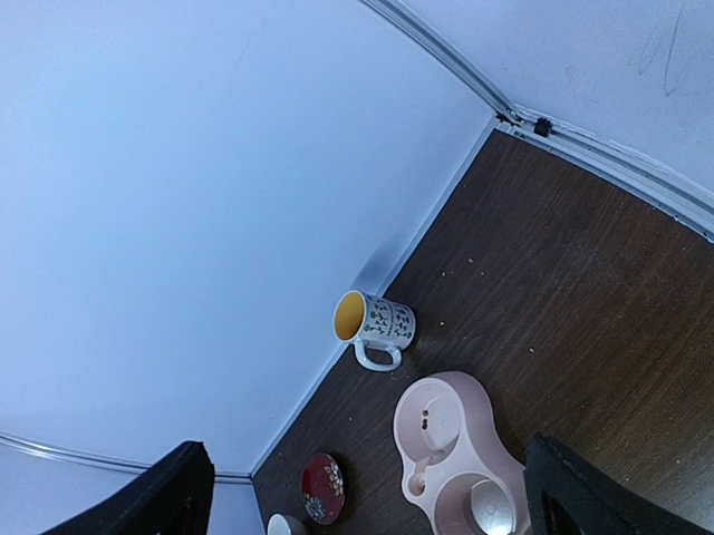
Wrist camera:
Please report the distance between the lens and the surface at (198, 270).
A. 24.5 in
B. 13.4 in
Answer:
A
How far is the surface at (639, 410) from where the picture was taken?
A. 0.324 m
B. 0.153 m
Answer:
A
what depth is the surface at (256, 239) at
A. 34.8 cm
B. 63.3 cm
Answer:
B
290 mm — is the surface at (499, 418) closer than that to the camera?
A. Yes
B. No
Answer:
B
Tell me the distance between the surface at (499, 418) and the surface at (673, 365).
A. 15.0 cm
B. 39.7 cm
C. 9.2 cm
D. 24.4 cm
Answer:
D
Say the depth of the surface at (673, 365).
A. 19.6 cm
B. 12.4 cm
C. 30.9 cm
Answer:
C
